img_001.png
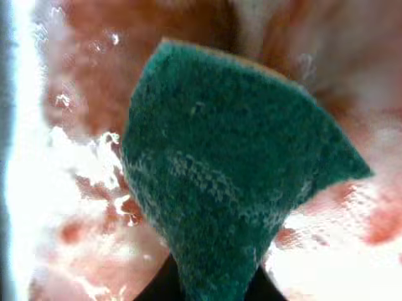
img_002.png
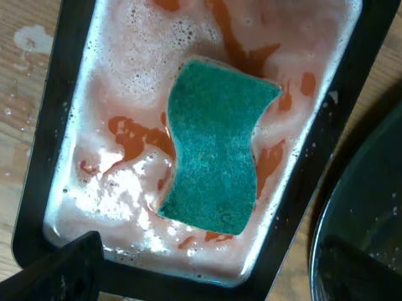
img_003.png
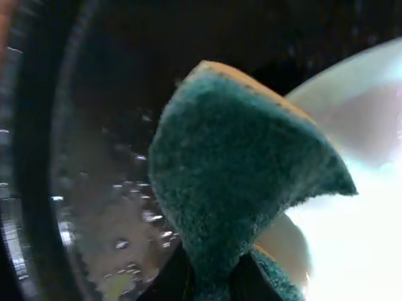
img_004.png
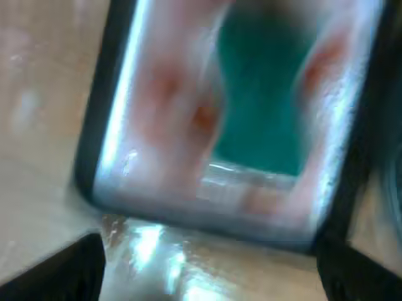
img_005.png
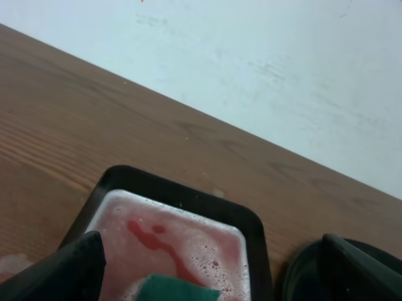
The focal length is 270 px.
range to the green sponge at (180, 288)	22.9 cm
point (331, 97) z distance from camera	56.3 cm
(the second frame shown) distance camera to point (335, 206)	22.1 cm
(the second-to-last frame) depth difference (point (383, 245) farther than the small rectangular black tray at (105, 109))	3.0 cm
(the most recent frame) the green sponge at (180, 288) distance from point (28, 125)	28.2 cm
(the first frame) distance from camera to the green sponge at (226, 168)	6.9 cm
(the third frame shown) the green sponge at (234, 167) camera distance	7.7 cm
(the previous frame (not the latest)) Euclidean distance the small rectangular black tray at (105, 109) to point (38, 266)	14.0 cm
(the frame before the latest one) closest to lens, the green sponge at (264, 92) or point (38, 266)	point (38, 266)
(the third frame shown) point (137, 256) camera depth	13.7 cm
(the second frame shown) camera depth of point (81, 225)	22.1 cm
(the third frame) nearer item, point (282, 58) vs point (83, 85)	point (282, 58)
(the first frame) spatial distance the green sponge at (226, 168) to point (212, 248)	2.0 cm
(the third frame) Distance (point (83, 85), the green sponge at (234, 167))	8.4 cm
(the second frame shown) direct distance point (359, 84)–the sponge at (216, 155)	10.9 cm
